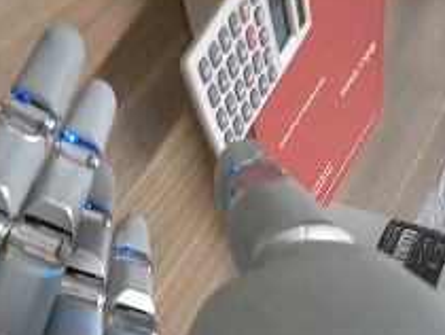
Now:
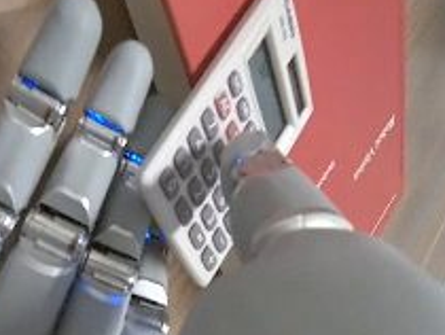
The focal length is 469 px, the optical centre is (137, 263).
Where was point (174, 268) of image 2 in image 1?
[192, 167]
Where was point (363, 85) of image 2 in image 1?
[350, 10]
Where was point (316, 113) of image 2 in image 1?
[313, 29]
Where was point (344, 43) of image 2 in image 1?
out of view
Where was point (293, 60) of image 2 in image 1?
out of view
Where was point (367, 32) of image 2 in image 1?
out of view
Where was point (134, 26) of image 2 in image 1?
out of view
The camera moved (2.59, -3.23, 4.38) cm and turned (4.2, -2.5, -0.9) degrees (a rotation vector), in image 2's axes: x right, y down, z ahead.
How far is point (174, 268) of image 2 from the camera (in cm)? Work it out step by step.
Same point in image 1: (192, 167)
Lens distortion: small, but non-square pixels can throw off triangulation
Estimated depth ≈ 22.6 cm
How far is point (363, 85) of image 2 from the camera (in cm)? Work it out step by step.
Same point in image 1: (350, 10)
Lens distortion: small, but non-square pixels can throw off triangulation
Estimated depth ≈ 23.4 cm
